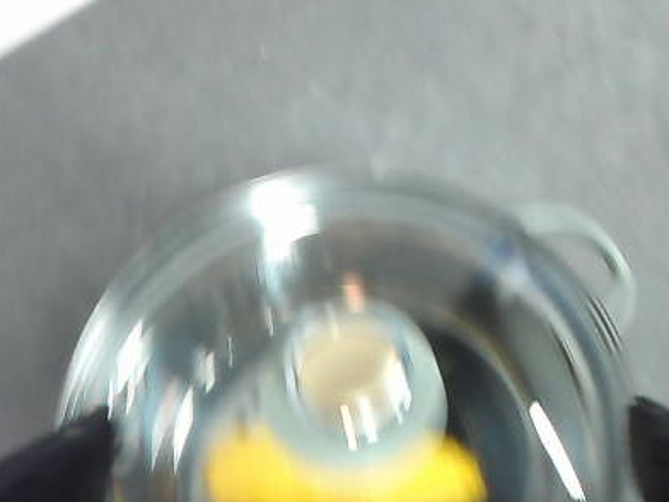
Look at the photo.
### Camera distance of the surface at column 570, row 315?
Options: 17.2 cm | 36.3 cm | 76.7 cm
36.3 cm

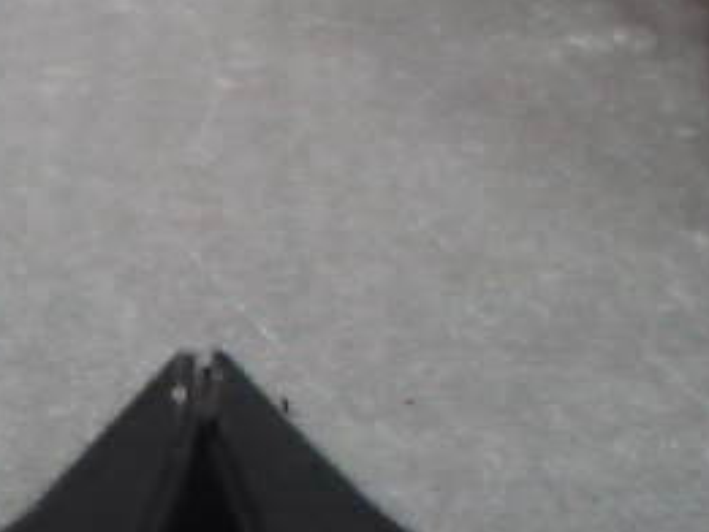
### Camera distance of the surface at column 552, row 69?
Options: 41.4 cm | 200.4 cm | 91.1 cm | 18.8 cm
41.4 cm

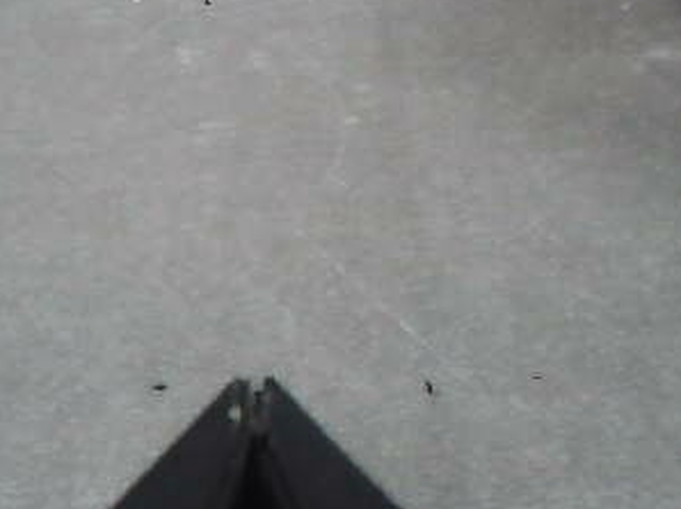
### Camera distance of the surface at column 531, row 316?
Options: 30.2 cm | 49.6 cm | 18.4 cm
30.2 cm

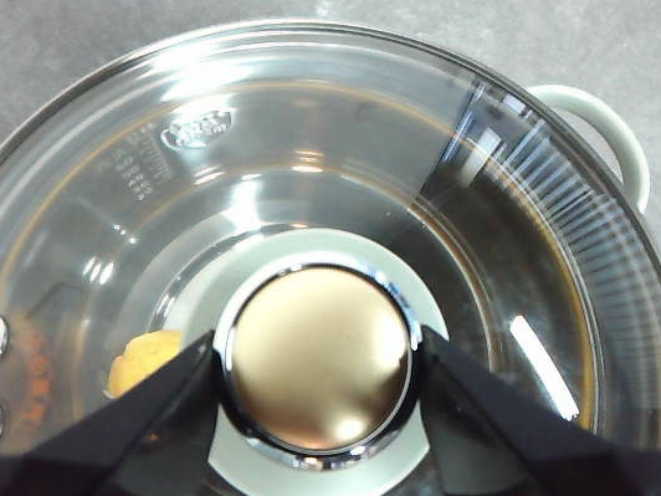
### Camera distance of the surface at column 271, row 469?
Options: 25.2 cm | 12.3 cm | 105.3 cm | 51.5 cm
12.3 cm

